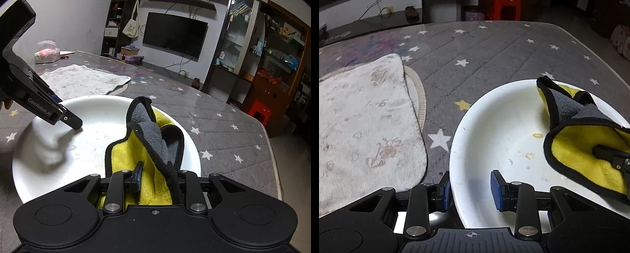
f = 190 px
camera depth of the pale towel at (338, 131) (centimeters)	21.0
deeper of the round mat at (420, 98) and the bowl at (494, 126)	round mat
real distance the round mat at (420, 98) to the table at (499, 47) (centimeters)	20.9
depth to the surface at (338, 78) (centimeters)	29.1
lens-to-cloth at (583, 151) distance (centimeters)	18.4
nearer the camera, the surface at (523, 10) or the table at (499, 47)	table at (499, 47)
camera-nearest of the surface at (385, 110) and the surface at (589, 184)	surface at (589, 184)
